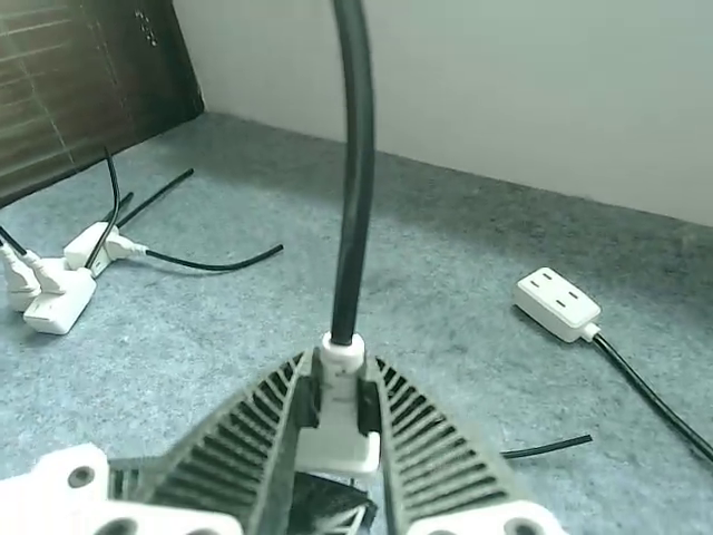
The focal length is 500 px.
the corded plug seen at (341, 429) vs point (662, 271) nearer camera: The corded plug seen at (341, 429).
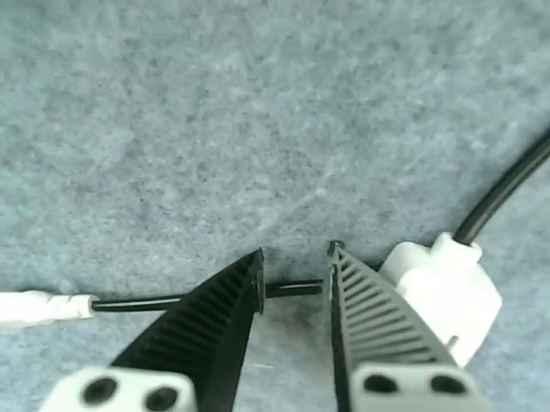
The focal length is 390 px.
point (464, 272) vs point (503, 12) nearer camera: Point (503, 12).
